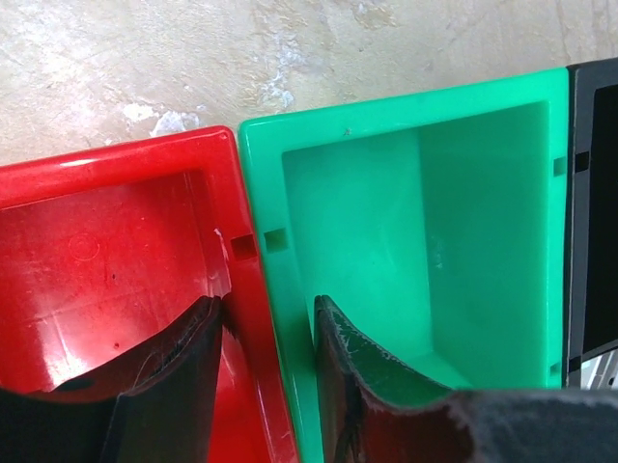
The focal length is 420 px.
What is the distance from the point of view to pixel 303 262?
0.689ft

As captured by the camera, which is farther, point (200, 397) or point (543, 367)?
point (543, 367)

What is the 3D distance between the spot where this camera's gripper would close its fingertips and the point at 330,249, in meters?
0.07

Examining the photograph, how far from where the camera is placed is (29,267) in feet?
0.55

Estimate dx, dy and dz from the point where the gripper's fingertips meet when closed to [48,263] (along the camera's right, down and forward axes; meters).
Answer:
(-0.096, -0.013, 0.022)

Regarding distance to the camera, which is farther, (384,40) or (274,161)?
(384,40)

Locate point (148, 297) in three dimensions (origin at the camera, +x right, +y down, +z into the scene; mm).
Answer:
(-74, 31, 188)

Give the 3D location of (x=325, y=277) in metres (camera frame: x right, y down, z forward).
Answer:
(0.008, 0.024, 0.217)

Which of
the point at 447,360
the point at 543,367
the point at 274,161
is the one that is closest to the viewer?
the point at 274,161

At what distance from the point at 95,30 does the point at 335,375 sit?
0.526ft

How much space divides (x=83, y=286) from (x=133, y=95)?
0.09 metres

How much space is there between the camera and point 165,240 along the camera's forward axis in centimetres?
18.5

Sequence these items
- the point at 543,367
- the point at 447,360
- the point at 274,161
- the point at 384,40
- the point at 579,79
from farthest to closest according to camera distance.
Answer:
the point at 447,360 → the point at 384,40 → the point at 543,367 → the point at 579,79 → the point at 274,161

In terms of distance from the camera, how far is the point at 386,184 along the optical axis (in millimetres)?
218

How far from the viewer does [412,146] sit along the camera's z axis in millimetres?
217

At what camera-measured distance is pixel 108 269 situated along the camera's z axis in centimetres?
17.9

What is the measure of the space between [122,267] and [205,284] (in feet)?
0.12

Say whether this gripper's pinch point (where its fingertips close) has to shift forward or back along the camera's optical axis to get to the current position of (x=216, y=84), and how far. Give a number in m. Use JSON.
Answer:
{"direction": "forward", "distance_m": 0.033}

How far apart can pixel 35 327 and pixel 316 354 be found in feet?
0.42

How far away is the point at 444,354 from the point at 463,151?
0.397ft

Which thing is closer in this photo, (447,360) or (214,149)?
(214,149)

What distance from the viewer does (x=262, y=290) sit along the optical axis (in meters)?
0.12

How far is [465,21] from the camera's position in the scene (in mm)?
220

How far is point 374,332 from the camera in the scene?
0.24 m

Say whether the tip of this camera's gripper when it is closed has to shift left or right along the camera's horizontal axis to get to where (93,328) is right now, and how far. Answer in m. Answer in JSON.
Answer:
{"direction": "left", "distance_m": 0.083}

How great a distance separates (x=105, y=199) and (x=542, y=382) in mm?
197

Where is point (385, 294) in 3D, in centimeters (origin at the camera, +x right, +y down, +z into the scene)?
(4.2, 3.5, 23.3)
